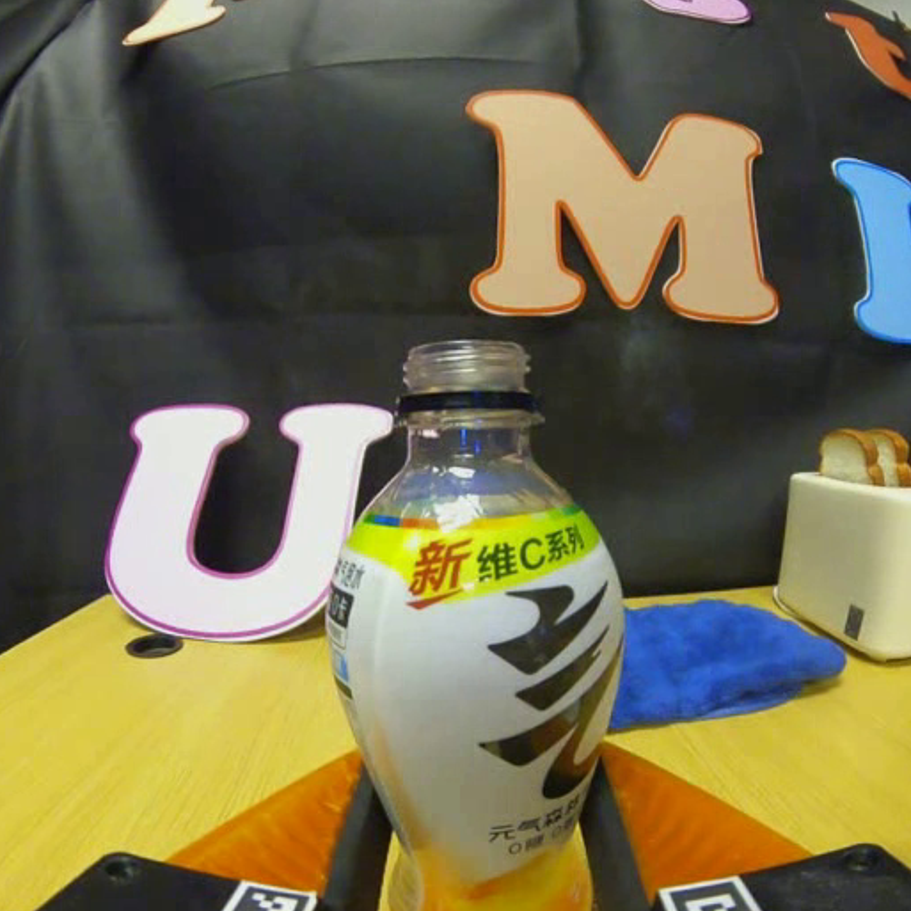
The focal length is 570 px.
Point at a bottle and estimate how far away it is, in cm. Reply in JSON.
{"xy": [476, 590], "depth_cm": 8.7}
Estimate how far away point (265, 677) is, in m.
0.406
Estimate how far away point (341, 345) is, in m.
0.558
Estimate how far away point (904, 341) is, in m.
0.571
